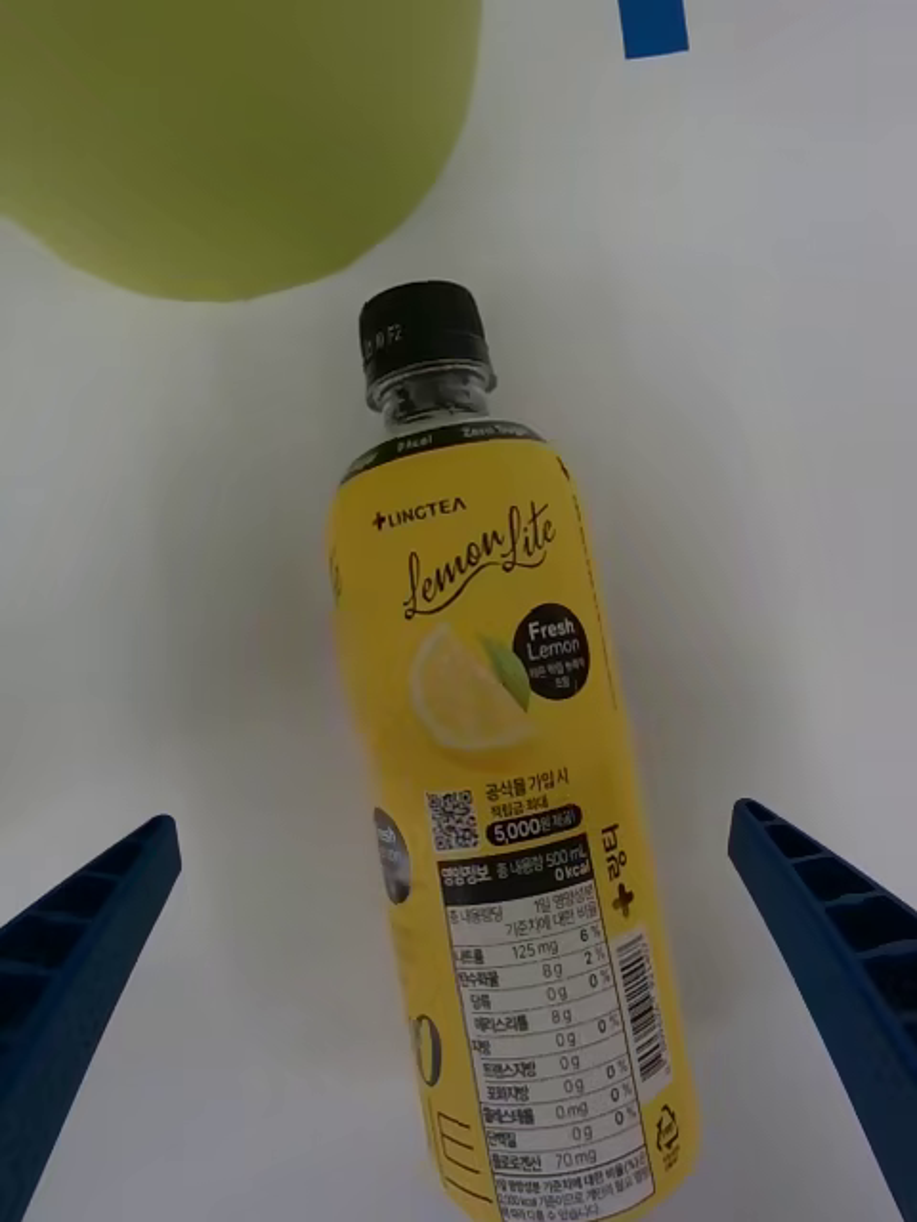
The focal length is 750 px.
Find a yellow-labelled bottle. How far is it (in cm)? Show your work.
Position in the image: (478, 669)
Edge pixels: (375, 778), (627, 731)
Size in the image = sqrt((627 - 375)^2 + (778 - 731)^2) = 256 px
Physical size ≈ 5.6 cm
Distance from the camera = focal length * physical size / size in the image = 750 * 5.6 / 256 = 16.4 cm
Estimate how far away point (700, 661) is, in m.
0.212
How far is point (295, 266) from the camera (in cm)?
21.4
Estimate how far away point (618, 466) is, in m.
0.216
